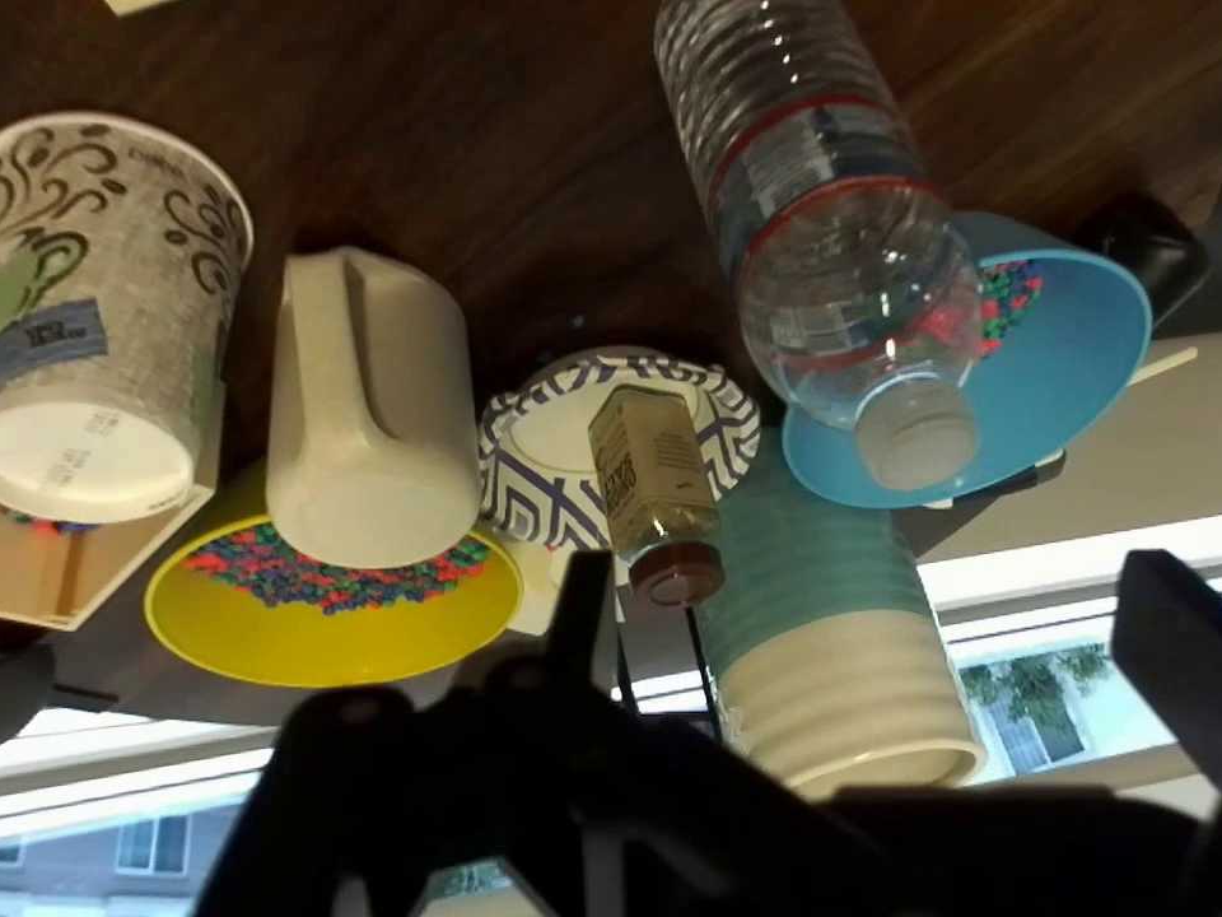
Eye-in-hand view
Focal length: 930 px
Edge to edge, the spice jar located at 658,489 spans 2 inches.
A string stretched from the yellow bowl located at 331,623 to the cream mug located at 369,408 would measure 9 inches.
The physical length of the spice jar located at 658,489 comes to roughly 4 inches.
The distance between the lens and the bottle located at 835,242 is 10 inches.
Along the camera's viewing axis, the yellow bowl located at 331,623 is 21 inches out.
